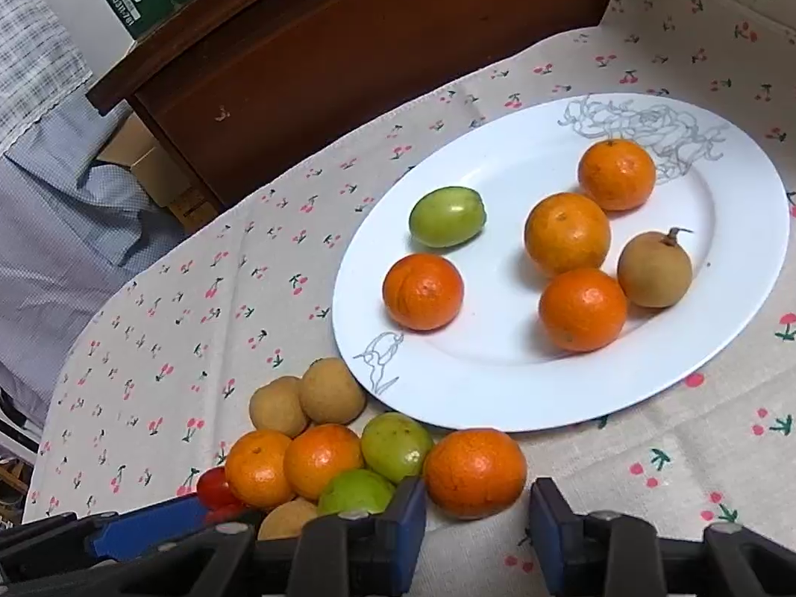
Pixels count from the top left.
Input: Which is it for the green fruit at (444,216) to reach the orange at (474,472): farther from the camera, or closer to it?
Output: closer
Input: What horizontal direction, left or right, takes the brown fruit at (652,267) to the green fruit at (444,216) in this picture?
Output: left
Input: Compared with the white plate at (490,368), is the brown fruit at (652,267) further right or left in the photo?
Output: right
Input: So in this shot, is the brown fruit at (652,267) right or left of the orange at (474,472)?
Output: right
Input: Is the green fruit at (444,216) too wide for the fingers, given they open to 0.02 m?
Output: yes
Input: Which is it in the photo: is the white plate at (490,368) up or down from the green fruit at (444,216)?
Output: down
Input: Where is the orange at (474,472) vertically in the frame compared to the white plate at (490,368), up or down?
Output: down
